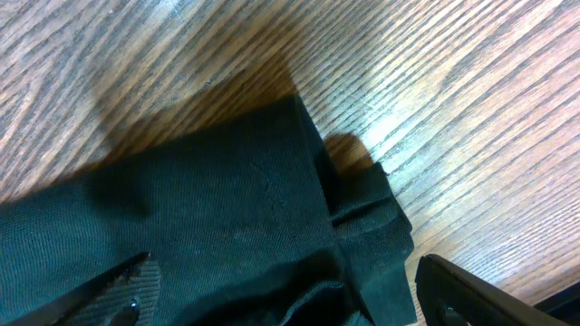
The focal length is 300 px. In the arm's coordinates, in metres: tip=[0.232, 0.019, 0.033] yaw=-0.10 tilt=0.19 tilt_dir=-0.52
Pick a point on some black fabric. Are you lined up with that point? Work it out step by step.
Black fabric: pixel (276, 240)
Where the gripper would land: (277, 224)
Gap right in the picture ≈ 0.000 m
Gap up in the picture ≈ -0.008 m
Picture right, in the arm's axes = (cos(yaw), sin(yaw)) = (cos(-0.10), sin(-0.10)) = (0.995, -0.100)
Picture up, in the arm's axes = (-sin(yaw), cos(yaw)) = (0.100, 0.995)
Move = gap right × picture right + gap up × picture up = 0.000 × (0.995, -0.100) + (-0.008) × (0.100, 0.995) = (-0.001, -0.008) m
New position = tip + move = (0.232, 0.019) + (-0.001, -0.008) = (0.231, 0.011) m
Length of the move = √((-0.001)² + (-0.008)²) = 0.008 m
Lined up (within 0.02 m)? 0.008 < 0.02, so yes
